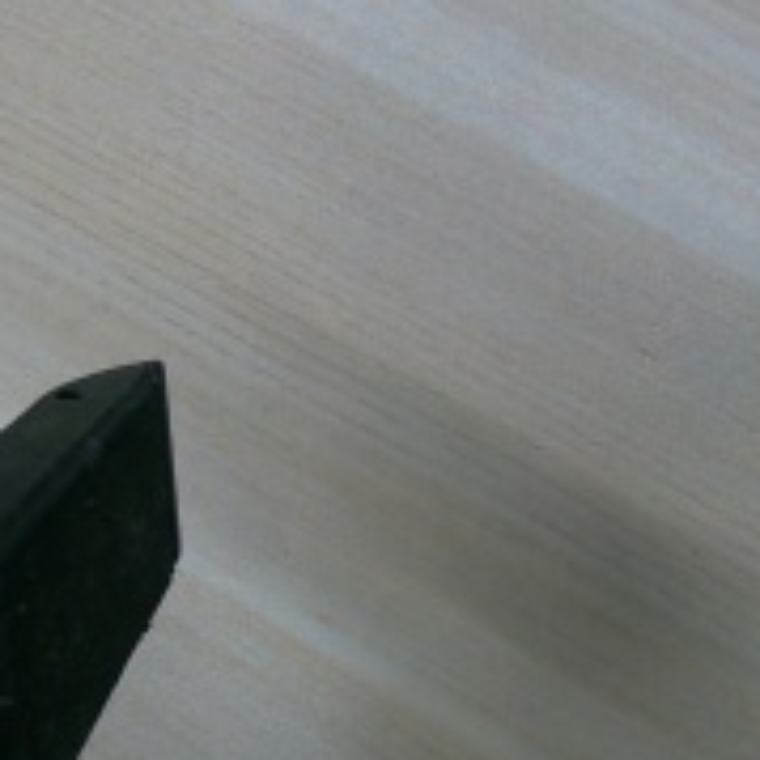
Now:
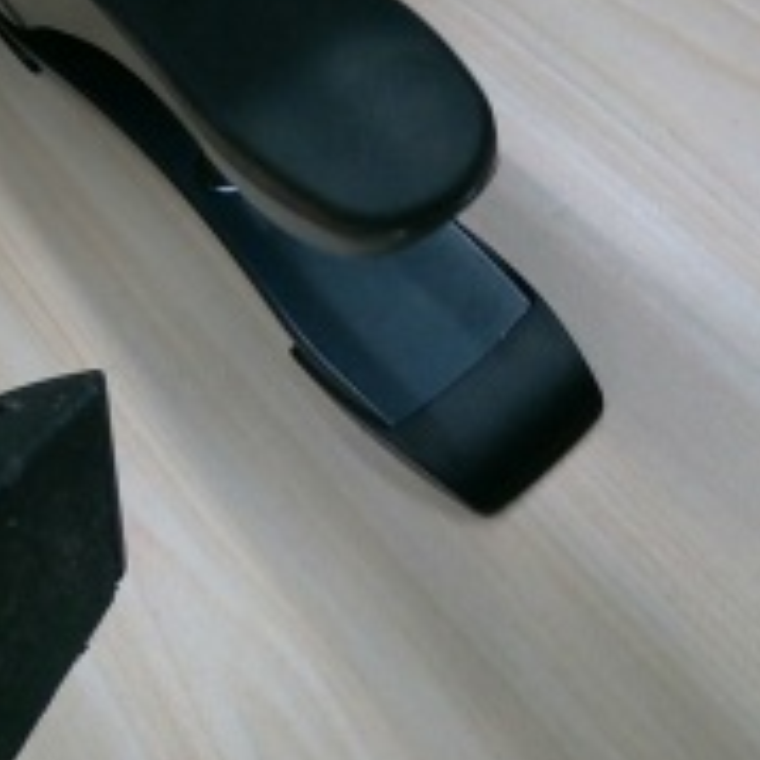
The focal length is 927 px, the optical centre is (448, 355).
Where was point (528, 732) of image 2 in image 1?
out of view
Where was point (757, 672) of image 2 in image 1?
[9, 179]
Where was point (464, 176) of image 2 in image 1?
moved
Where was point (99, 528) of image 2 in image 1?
on the gripper
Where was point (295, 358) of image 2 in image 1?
out of view
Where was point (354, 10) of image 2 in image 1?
moved
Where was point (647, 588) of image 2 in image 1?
out of view
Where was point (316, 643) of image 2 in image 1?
out of view
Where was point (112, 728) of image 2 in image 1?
out of view
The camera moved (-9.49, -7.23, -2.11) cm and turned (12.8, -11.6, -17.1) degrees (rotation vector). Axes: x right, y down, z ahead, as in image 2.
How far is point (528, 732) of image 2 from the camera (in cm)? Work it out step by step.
In image 1: out of view, so can't triangulate
Depth by eye ≈ 18.7 cm
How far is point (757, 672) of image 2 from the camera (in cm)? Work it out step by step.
In image 1: (9, 179)
Lens distortion: small
Corrected for the turn = (9, 179) rotated by (-12.8, 11.6, 17.1) degrees = (262, 307)
Disparity in x = 262 - 757 = -495 px
Pixels from centre = 262 - 448 = -186 px
Depth = (focal length * move right - pixels from centre * move ahead) / disparity = (927 * (-9.49) - (-186) * (-2.11)) / (-495) = (-8797.23 - 392.46) / (-495) = -9189.69 / (-495) = 18.6 cm
